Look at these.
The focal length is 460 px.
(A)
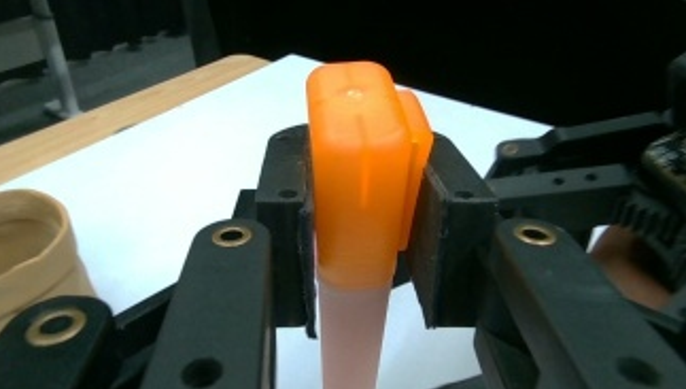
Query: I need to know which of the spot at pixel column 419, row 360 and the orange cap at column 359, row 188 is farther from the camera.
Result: The spot at pixel column 419, row 360.
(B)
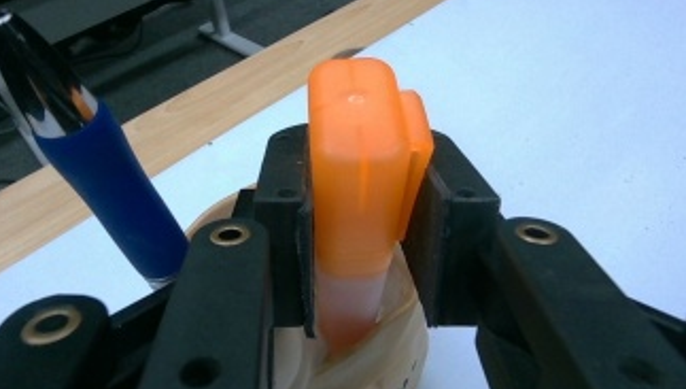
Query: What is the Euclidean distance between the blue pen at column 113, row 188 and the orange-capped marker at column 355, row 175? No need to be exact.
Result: About 41 millimeters.
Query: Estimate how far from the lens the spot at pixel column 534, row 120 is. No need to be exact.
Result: About 283 millimeters.
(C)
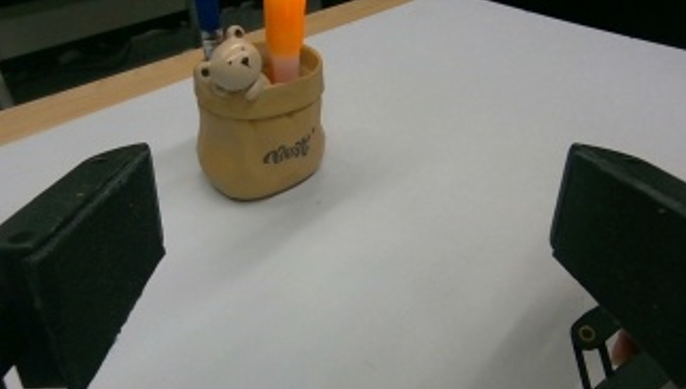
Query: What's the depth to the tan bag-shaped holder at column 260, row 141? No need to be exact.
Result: About 268 millimeters.
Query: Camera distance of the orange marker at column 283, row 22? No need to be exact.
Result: About 244 millimeters.
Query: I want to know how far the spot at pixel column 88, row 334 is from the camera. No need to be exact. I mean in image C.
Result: About 71 millimeters.
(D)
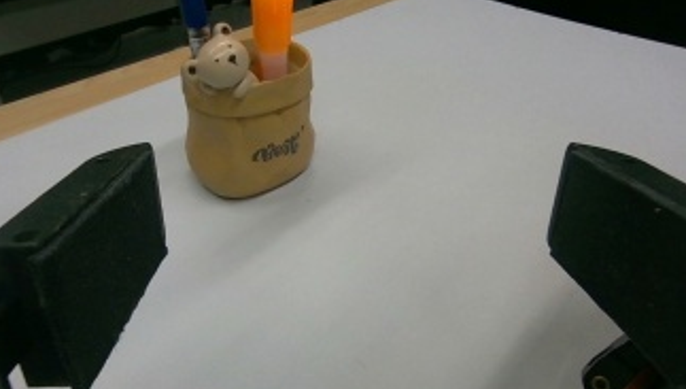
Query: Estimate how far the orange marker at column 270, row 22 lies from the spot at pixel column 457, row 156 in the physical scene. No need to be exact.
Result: About 168 millimeters.
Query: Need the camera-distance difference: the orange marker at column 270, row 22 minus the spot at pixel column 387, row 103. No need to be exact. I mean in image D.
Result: About -155 millimeters.
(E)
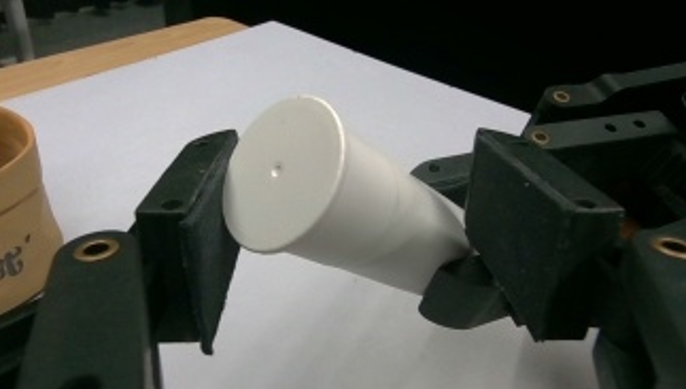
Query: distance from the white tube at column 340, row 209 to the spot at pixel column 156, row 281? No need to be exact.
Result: About 31 millimeters.
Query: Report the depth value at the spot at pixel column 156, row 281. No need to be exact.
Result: About 71 millimeters.
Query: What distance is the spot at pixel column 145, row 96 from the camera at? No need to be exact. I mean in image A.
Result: About 531 millimeters.
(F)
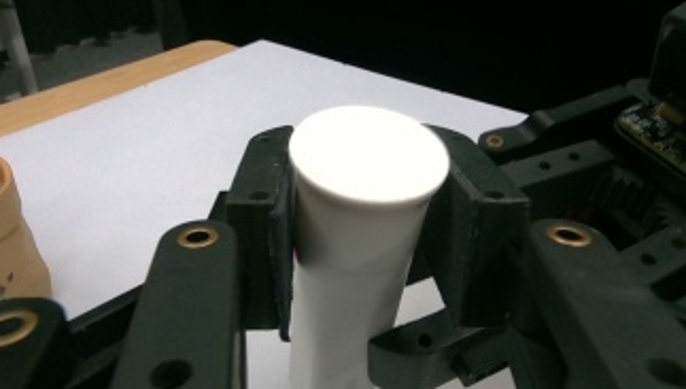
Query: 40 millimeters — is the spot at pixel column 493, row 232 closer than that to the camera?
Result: No.
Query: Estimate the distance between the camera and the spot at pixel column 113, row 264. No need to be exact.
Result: About 262 millimeters.
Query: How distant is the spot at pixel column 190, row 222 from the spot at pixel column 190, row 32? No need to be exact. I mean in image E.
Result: About 569 millimeters.
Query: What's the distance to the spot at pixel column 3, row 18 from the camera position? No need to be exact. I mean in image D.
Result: About 1384 millimeters.
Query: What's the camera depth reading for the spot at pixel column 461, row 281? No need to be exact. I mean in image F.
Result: About 79 millimeters.
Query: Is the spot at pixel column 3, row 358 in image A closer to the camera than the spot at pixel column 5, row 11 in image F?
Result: Yes.
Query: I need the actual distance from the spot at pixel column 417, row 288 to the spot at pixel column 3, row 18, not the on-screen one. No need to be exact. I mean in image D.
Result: About 1699 millimeters.
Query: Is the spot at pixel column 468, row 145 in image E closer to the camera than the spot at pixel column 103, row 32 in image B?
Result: Yes.
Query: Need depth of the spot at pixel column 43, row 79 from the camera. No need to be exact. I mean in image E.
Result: About 418 millimeters.
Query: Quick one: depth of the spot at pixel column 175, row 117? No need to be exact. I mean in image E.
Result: About 372 millimeters.
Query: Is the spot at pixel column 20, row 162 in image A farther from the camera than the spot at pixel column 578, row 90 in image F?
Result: No.
